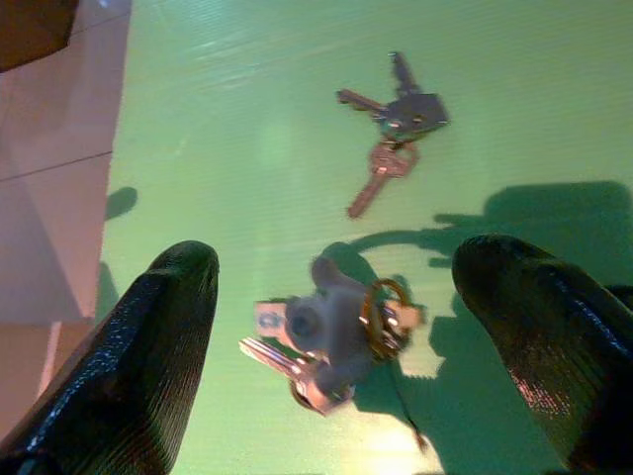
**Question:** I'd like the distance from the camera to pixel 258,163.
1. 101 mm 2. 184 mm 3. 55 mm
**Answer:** 2.

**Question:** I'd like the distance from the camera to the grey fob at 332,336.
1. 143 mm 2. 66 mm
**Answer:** 1.

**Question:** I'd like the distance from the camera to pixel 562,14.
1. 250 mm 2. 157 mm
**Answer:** 2.

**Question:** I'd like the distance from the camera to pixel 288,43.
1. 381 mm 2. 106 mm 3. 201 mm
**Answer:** 3.

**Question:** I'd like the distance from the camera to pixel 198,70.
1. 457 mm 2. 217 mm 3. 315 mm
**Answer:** 2.

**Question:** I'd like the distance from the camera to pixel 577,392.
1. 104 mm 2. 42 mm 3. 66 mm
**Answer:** 3.

